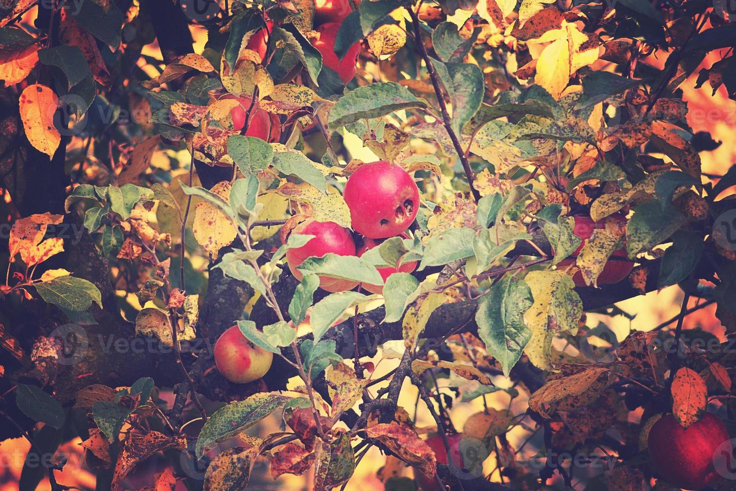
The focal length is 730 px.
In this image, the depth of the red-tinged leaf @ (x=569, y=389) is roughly 27in.
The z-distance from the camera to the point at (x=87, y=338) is 31in.
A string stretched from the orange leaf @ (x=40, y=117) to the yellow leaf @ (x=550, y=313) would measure 21in.
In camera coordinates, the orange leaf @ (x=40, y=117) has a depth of 29in.
